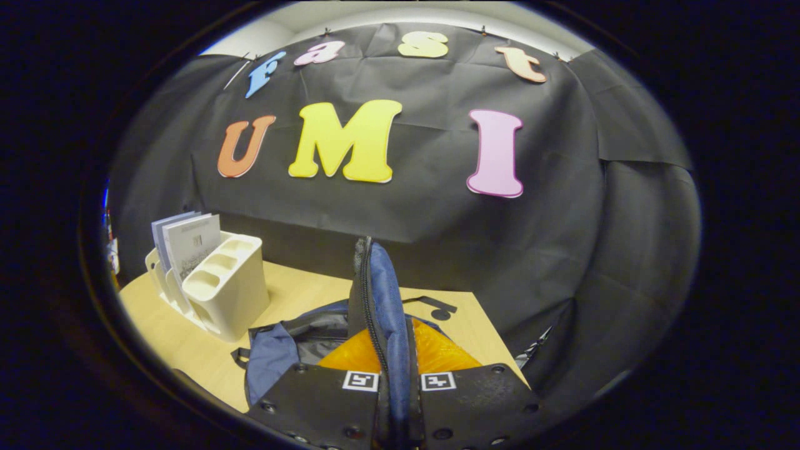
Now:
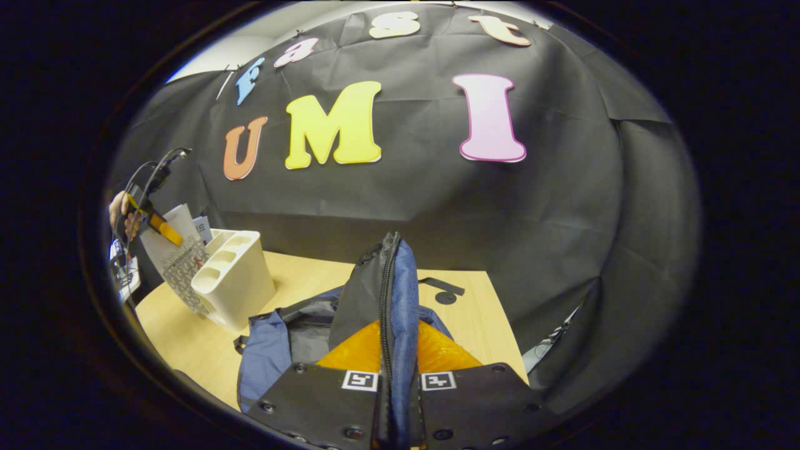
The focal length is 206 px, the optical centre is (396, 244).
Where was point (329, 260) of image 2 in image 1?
[326, 274]
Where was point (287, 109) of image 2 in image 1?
[301, 112]
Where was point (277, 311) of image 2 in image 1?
[282, 324]
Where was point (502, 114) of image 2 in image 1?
[507, 152]
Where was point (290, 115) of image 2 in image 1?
[303, 120]
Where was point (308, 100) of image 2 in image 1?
[325, 107]
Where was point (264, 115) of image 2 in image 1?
[273, 114]
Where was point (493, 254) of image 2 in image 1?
[482, 277]
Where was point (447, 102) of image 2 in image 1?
[461, 134]
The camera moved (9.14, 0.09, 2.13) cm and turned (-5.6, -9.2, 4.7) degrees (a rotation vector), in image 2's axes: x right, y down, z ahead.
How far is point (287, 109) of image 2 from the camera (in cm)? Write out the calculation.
Match in image 1: (301, 112)
Lens distortion: too large to triangulate
Depth by eye ≈ 49.1 cm
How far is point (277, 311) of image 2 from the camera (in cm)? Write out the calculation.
Match in image 1: (282, 324)
Lens distortion: too large to triangulate
Depth by eye ≈ 34.2 cm
